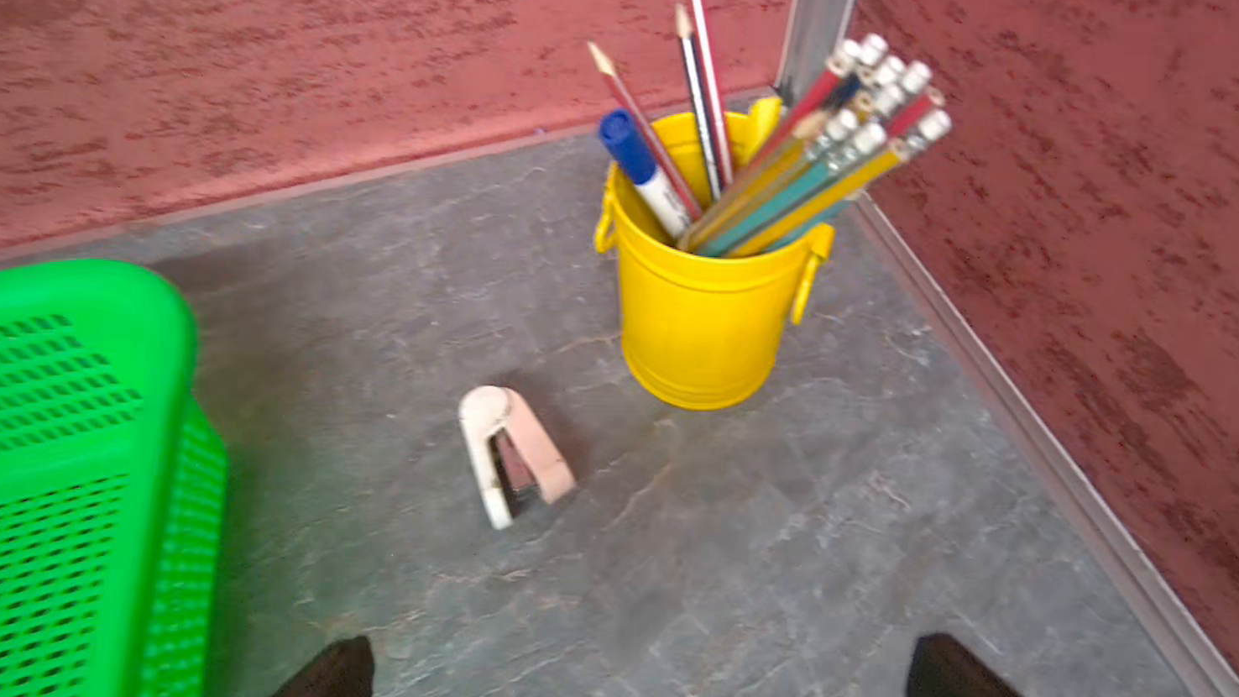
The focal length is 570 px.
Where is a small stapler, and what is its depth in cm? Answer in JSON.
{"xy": [514, 457], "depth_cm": 28.2}
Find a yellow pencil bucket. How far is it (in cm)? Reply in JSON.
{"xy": [704, 310], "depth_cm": 24.7}
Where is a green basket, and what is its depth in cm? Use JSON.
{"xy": [33, 460], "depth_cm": 29.7}
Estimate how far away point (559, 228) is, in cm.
40.0
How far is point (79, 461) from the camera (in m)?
0.302
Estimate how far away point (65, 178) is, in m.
0.399
